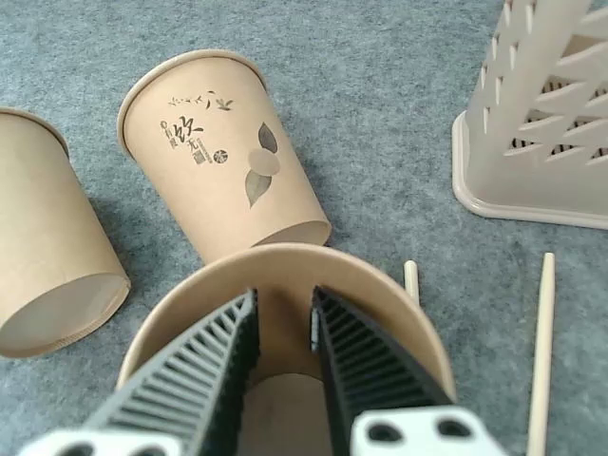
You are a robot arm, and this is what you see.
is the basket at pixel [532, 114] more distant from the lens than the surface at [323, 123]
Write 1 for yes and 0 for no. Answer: 0
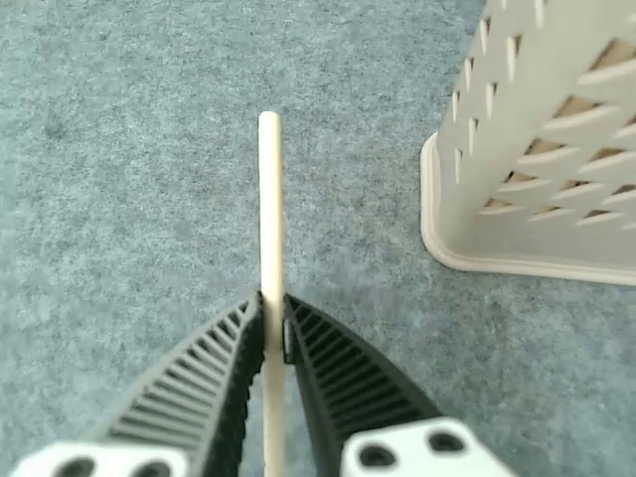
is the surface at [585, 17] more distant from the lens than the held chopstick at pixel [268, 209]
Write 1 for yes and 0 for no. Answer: 0
